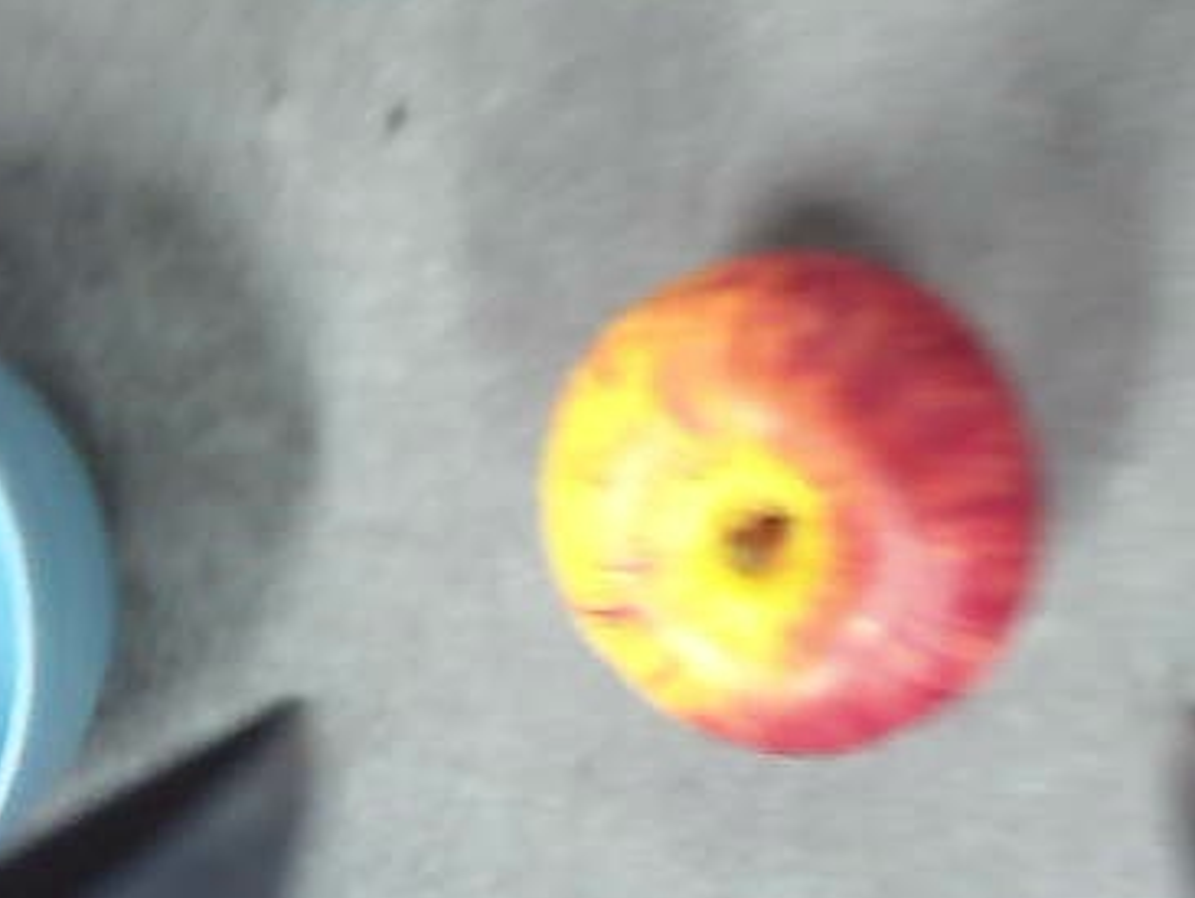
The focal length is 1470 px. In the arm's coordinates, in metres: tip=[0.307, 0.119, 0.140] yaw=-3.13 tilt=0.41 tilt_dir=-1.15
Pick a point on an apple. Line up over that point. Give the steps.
Apple: pixel (791, 501)
Where the gripper would land: (841, 639)
Error right in the image: about -0.007 m
Error up in the image: about 0.020 m
Image right, in the arm's axes = (cos(yaw), sin(yaw)) = (cos(-3.13), sin(-3.13)) = (-1.000, -0.012)
Image up, in the arm's axes = (-sin(yaw), cos(yaw)) = (0.012, -1.000)
Move = error right * image right + error up * image up = -0.007 * (-1.000, -0.012) + 0.020 * (0.012, -1.000) = (0.007, -0.020) m
Goal = tip + move = (0.307, 0.119) + (0.007, -0.020) = (0.314, 0.099) m
Distance to move = sqrt(0.007^2 + (-0.020)^2) = 0.021 m
Already lined up (within 0.02 m)? 0.021 >= 0.02, so no
